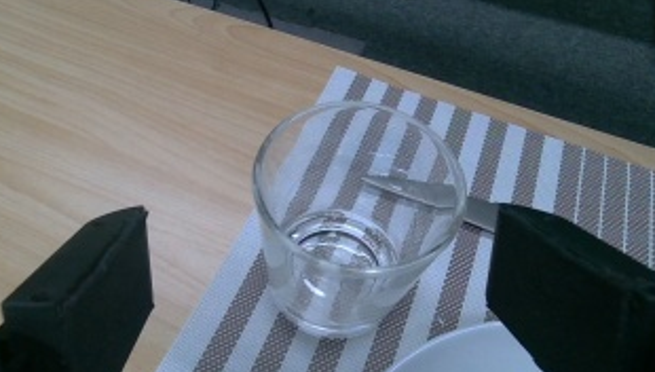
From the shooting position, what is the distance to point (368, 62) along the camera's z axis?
1.070 ft

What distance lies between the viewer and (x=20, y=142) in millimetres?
257

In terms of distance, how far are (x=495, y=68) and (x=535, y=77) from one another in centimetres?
11.3

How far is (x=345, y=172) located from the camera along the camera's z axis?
211 mm

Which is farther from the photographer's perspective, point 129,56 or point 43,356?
point 129,56

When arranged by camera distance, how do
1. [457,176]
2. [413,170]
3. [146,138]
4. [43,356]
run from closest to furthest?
1. [43,356]
2. [457,176]
3. [413,170]
4. [146,138]

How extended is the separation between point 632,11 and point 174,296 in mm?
1863

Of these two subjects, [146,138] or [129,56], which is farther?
[129,56]

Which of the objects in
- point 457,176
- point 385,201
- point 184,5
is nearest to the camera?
point 457,176

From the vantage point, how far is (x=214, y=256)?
23.0 centimetres

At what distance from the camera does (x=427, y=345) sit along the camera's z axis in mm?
197

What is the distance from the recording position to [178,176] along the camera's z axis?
0.839ft

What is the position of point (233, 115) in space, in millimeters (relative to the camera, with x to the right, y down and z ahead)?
(-60, -45, 286)

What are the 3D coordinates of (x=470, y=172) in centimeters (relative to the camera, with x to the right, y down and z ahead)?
(8.2, -0.8, 27.9)

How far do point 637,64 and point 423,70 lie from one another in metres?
0.64

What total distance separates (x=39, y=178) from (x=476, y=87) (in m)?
1.26

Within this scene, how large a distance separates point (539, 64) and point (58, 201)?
1450 mm

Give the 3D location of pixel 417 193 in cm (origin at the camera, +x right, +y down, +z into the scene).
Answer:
(3.7, 0.3, 19.7)

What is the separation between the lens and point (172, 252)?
22.9 centimetres

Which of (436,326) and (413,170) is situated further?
(436,326)

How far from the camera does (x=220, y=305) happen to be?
216mm

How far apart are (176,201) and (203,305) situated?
63 millimetres

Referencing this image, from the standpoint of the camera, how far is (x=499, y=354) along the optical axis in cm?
20.5
